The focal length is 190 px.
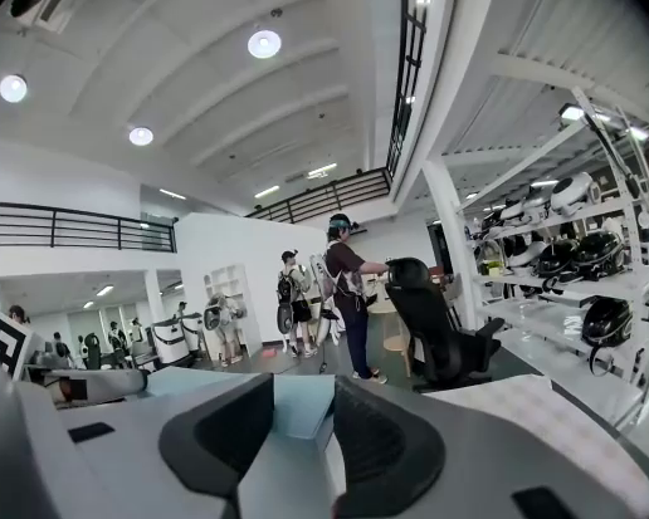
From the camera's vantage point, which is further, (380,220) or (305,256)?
(380,220)

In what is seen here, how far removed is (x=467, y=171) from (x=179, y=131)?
7060 millimetres

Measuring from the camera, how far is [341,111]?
528.6cm

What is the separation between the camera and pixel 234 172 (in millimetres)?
6564

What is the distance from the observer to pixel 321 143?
257.23 inches

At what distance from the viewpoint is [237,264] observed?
12.066 ft

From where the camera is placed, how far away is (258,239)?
3.73 m

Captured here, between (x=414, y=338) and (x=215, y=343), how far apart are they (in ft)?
11.96

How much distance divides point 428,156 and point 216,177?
279.29 inches

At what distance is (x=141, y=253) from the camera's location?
3.29 m

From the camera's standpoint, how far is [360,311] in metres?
1.62

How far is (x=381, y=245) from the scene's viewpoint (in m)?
5.59

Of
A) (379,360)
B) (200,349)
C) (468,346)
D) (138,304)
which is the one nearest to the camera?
(468,346)

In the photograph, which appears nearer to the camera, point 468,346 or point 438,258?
point 468,346

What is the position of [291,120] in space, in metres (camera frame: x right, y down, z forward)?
(-0.911, -4.268, 5.159)

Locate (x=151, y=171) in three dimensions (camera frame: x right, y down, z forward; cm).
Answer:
(-475.7, -267.8, 396.8)

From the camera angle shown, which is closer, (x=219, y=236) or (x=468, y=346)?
(x=468, y=346)

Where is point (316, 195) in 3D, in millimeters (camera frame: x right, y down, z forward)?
(-210, -1799, 5267)

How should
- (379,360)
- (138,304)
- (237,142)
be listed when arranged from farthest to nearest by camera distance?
(138,304) → (237,142) → (379,360)

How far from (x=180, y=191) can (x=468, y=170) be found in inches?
293.43

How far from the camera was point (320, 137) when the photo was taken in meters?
6.21

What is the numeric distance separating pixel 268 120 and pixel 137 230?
4.70 m

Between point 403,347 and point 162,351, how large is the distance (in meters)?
4.04
